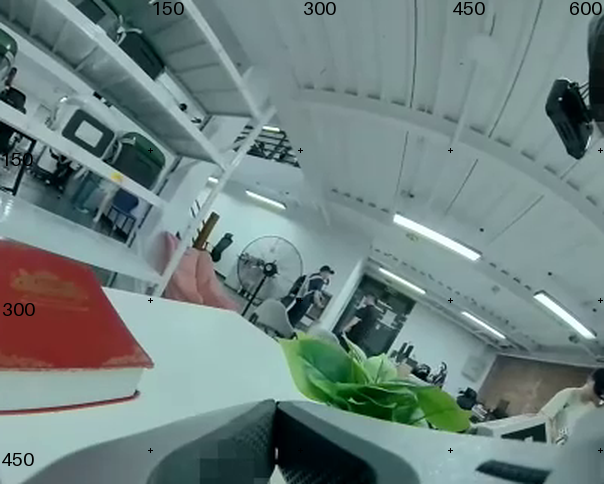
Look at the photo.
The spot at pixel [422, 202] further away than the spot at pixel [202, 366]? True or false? true
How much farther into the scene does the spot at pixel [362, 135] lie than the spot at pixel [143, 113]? 150.8 cm
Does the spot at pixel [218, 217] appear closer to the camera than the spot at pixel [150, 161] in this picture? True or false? false
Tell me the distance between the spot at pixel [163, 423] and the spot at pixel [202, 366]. 17.1 cm
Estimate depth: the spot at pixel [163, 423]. 15.9 cm
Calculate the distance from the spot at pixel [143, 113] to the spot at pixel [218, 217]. 353.6 cm
